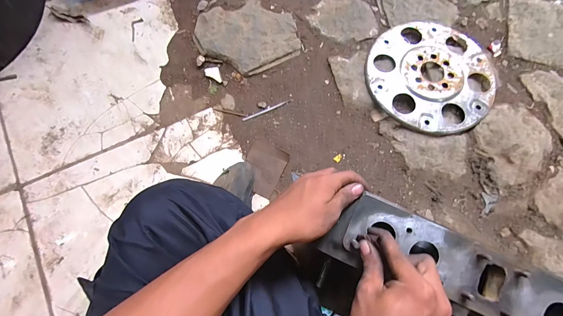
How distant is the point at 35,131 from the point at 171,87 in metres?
0.269

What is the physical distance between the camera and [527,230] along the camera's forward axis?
20.88 inches

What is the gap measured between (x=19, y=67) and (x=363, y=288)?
2.508 ft

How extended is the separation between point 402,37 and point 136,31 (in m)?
0.581

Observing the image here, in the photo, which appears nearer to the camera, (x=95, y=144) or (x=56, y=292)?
(x=56, y=292)

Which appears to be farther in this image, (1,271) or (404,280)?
(1,271)

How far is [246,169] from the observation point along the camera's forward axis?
459 mm

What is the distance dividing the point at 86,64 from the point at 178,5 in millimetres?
237

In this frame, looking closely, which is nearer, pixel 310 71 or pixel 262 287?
pixel 262 287

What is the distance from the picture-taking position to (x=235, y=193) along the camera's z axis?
1.425 ft

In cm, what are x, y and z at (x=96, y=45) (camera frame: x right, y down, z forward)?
(-40.2, -24.4, 61.4)

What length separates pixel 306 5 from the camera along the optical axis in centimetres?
64.5

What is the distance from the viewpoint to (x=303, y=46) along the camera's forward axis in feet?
2.039

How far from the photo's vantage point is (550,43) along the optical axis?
0.625 m

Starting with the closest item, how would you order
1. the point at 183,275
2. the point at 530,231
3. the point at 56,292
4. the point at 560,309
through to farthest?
the point at 183,275, the point at 560,309, the point at 56,292, the point at 530,231

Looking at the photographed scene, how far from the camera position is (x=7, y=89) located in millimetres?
573

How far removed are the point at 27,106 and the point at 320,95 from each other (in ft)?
1.959

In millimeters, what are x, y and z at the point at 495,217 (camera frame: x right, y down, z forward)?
(404, 113, 534)

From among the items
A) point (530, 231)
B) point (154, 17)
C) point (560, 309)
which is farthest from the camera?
point (154, 17)

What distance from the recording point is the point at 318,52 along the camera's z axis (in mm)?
623

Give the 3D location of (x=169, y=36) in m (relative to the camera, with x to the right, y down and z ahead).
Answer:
(-0.249, -0.269, 0.629)

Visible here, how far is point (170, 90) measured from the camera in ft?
1.961

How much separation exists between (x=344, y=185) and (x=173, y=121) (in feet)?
1.277
